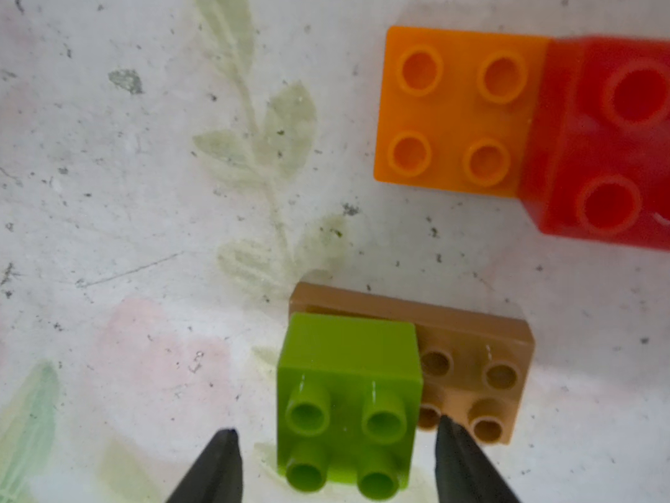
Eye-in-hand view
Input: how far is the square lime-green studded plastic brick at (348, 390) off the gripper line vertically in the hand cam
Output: I'd say 1.6 cm up.
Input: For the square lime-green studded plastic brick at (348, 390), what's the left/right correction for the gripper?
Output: My estimate is 0.2 cm to the right.
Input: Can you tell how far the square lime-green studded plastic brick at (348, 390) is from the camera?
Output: The square lime-green studded plastic brick at (348, 390) sits about 9.0 cm away.
